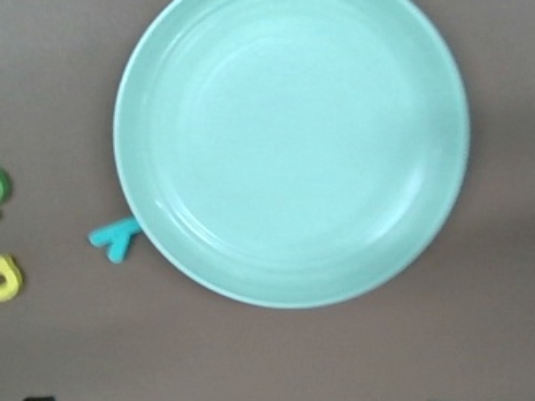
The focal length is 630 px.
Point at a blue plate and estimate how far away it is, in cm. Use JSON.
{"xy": [290, 125], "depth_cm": 36.9}
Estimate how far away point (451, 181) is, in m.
0.360
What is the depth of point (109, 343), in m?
0.405
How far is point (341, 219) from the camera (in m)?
0.382
